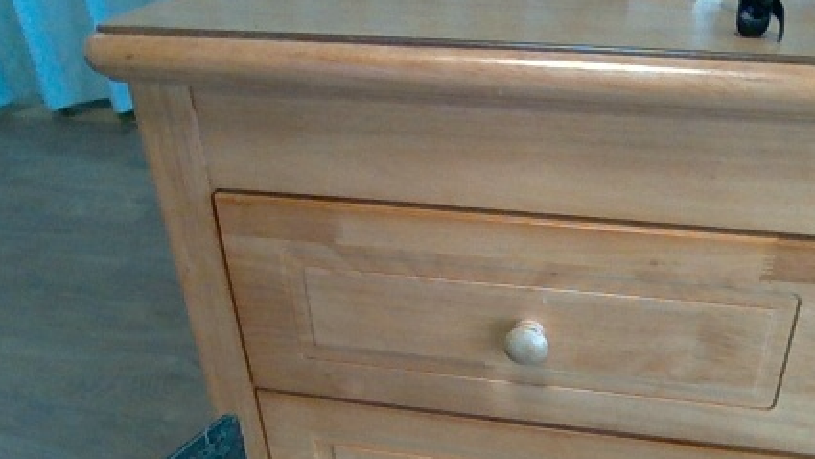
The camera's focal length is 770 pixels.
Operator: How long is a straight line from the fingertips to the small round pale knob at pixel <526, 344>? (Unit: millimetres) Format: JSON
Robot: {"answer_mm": 330}
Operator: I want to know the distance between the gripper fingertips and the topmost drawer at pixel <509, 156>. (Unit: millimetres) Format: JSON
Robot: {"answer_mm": 306}
